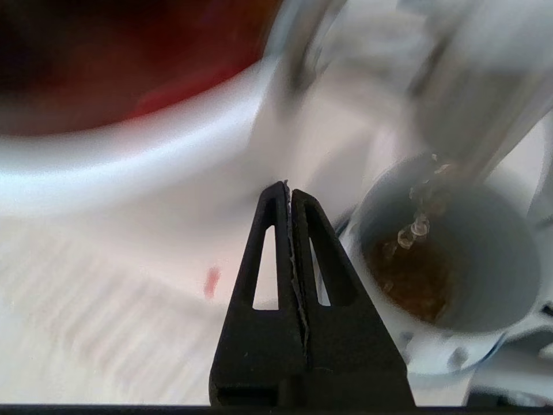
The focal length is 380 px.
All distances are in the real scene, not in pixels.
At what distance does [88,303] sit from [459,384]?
0.303 m

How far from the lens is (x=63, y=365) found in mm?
306

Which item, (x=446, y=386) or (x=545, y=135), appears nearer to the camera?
(x=446, y=386)

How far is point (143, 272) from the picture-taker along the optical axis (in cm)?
33.1

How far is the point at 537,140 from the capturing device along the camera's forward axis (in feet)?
1.105

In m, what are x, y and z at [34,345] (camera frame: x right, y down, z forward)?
(-0.214, 0.122, 0.315)

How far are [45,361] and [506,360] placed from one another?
784 mm

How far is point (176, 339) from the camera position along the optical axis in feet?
1.003

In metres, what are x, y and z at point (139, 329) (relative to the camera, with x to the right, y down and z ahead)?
(-0.117, 0.104, 0.312)

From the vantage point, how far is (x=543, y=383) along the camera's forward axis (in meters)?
0.722

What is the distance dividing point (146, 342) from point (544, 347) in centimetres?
78.6

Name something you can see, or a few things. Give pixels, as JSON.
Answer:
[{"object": "cup", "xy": [487, 288]}]

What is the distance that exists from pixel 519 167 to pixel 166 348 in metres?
0.332

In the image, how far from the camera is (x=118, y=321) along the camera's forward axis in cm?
31.6

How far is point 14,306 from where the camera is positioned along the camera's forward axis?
331 mm

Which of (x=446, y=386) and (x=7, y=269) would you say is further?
(x=7, y=269)

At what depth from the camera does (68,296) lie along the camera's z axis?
0.330 m
